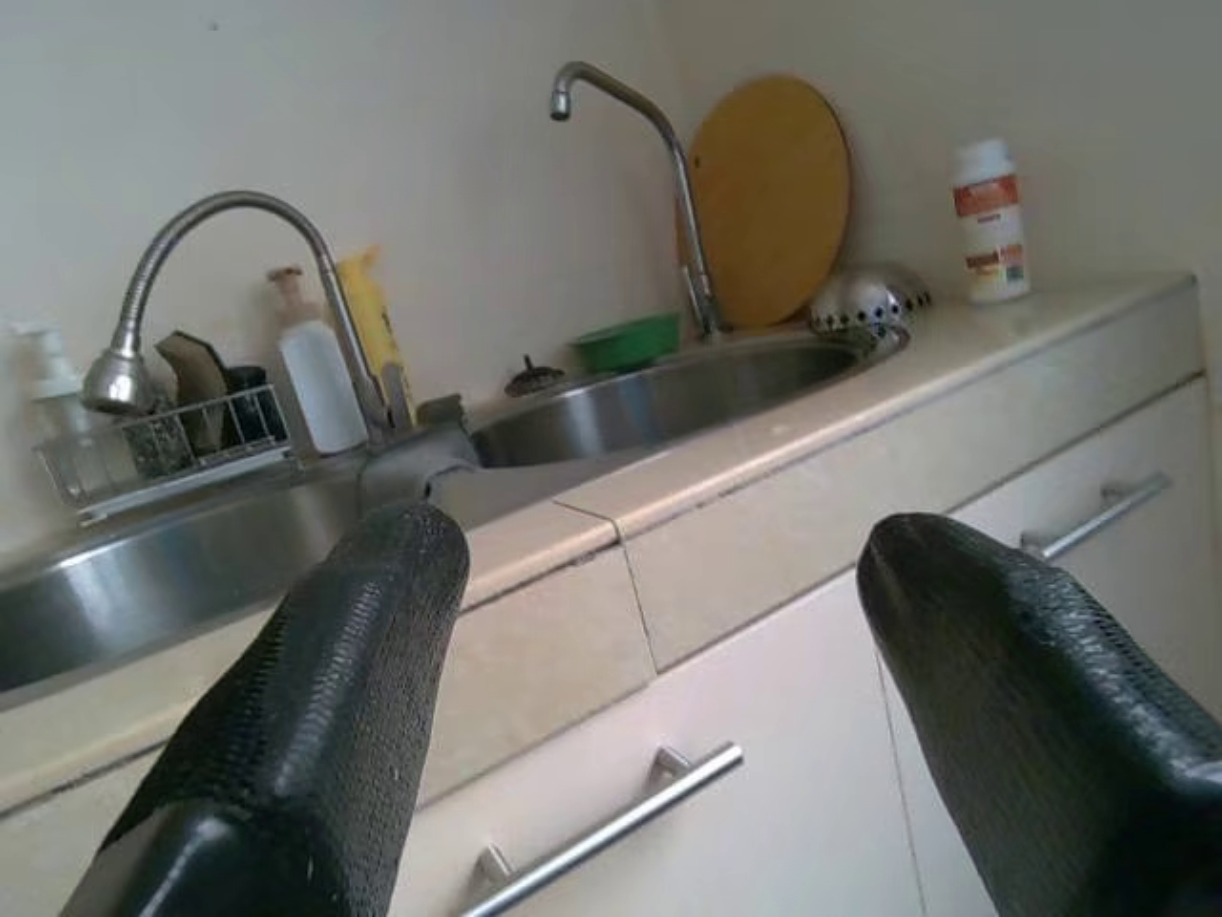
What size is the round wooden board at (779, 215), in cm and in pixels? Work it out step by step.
Actual size ≈ 27.6 cm
Edge pixels: (753, 81), (798, 308)
Apparent size = sqrt((798 - 753)^2 + (308 - 81)^2) = 231 px
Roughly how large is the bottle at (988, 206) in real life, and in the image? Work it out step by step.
Actual size ≈ 13.7 cm
Edge pixels: (979, 143), (1002, 300)
Apparent size = sqrt((1002 - 979)^2 + (300 - 143)^2) = 159 px
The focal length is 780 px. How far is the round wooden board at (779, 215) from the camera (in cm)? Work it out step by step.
Depth = focal length * actual size / apparent size = 780 * 27.6 / 231 = 93.2 cm
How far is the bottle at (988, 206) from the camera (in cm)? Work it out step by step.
Depth = focal length * actual size / apparent size = 780 * 13.7 / 159 = 67.2 cm
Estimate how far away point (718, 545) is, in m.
0.402
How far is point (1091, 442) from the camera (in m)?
0.554
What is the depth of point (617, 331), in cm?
96.8
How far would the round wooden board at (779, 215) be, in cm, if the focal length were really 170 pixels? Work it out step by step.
Depth = focal length * actual size / apparent size = 170 * 27.6 / 231 = 20.3 cm
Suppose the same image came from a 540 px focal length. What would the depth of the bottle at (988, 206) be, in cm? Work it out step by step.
Depth = focal length * actual size / apparent size = 540 * 13.7 / 159 = 46.5 cm
